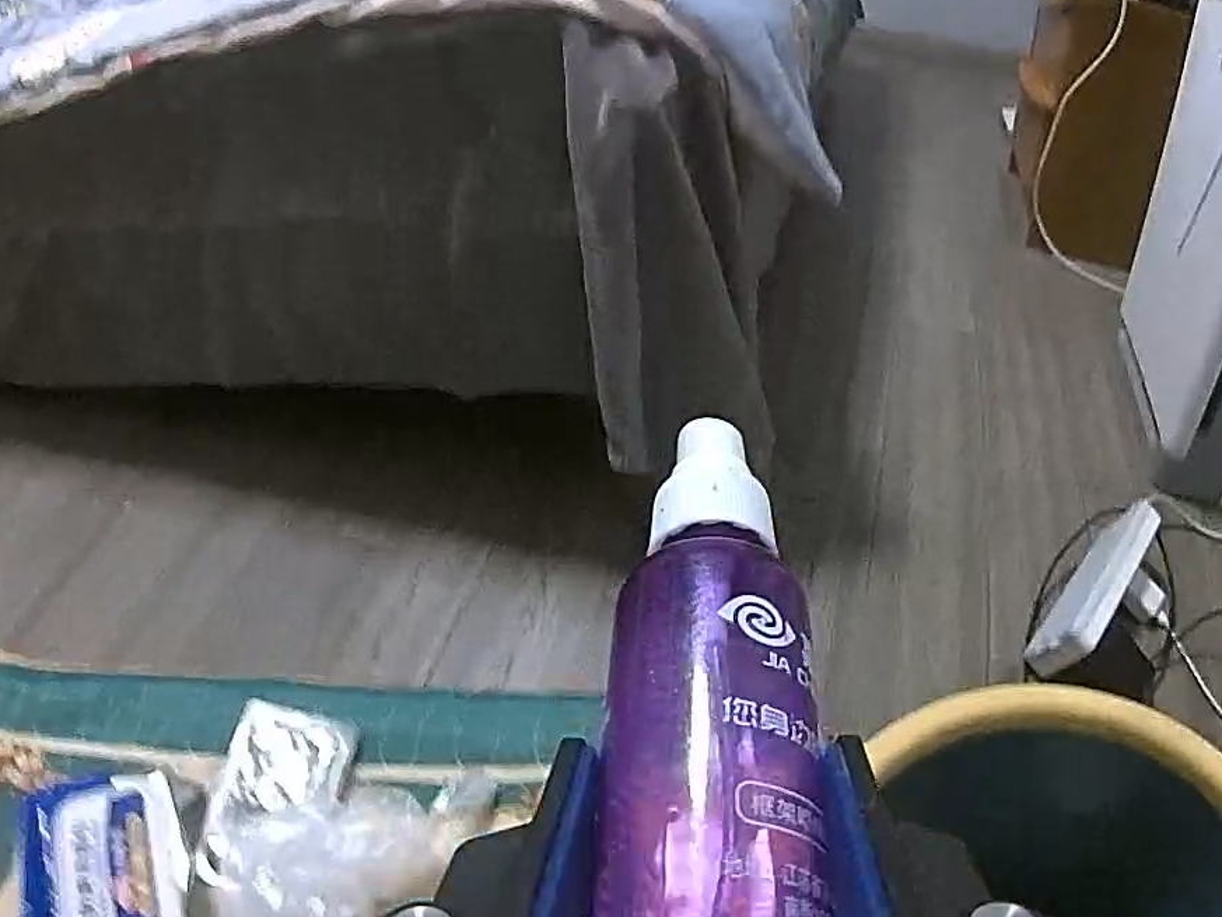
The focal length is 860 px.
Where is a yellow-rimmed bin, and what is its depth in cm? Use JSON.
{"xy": [1116, 751], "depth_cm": 38.9}
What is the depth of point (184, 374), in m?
0.85
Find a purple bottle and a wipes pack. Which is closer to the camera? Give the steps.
Purple bottle: at (717, 835), depth ≈ 10.1 cm
Wipes pack: at (101, 884), depth ≈ 27.7 cm
Compare the depths: 10.1 < 27.7
Answer: purple bottle
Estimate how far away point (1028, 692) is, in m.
0.39
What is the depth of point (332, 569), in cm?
79.7
